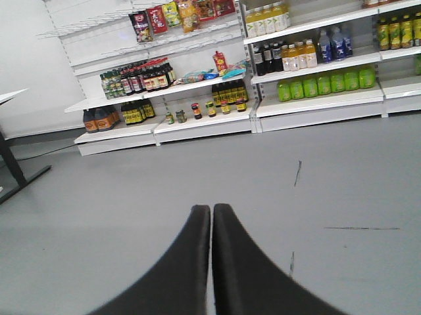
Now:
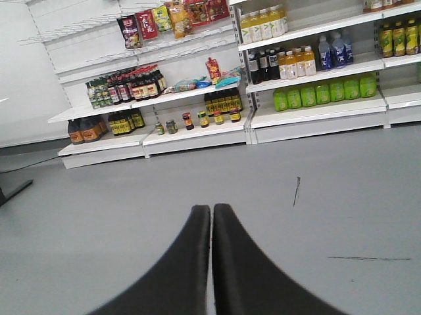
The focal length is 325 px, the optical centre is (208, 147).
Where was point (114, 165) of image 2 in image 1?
[127, 153]
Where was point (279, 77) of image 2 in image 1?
[282, 69]
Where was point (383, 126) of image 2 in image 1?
[381, 116]
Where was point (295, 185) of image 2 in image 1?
[296, 168]
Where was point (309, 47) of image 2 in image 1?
[310, 41]
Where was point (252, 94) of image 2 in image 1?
[257, 85]
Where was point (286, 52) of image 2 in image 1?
[289, 46]
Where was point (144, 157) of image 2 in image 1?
[155, 144]
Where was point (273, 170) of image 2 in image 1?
[276, 156]
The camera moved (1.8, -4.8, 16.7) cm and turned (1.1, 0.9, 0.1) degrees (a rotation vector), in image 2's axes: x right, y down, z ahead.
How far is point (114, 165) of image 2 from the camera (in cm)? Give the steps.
Match in image 1: (127, 153)
Lens distortion: small
Without the rotation = (127, 153) rotated by (-1.1, -0.9, -0.1) degrees = (122, 159)
Parallax in x = 122 - 114 = 8 px, too small to triangulate
Depth by eye ~ 279.4 cm
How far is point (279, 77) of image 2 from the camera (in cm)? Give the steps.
Match in image 1: (282, 69)
Lens distortion: small
Without the rotation = (282, 69) rotated by (-1.1, -0.9, -0.1) degrees = (276, 76)
Parallax in x = 276 - 279 = -3 px, too small to triangulate
Depth by eye ~ 234.9 cm
